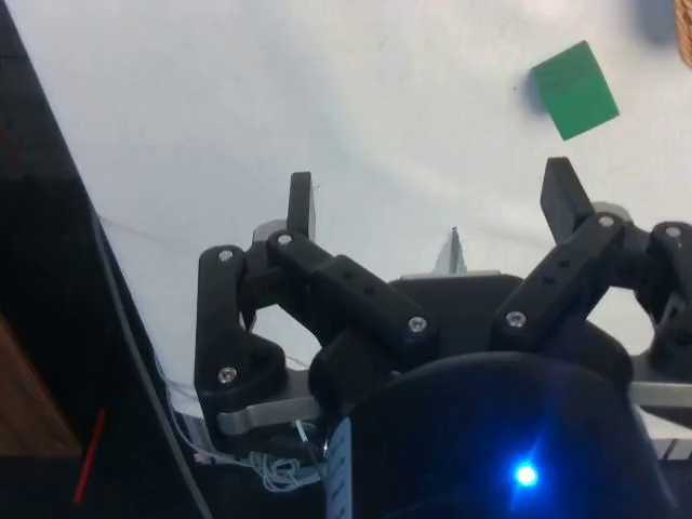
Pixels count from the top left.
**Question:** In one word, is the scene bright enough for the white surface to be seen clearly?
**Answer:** Yes

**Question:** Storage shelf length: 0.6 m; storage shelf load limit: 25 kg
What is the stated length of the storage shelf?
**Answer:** The storage shelf is stated to be 0.6 m long.

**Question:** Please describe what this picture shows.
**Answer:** A black robotic gripper with open jaws and a glowing blue light is positioned above a white surface on which a green block rests.

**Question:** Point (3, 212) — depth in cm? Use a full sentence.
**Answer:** By my estimate, point (3, 212) is 153.7 cm from the camera.

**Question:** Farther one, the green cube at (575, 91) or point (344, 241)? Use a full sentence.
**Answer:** When the green cube at (575, 91) and point (344, 241) are compared by camera distance, the farther is point (344, 241).

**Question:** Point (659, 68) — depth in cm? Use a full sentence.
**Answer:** From where the picture was taken, point (659, 68) is about 56.9 cm away.

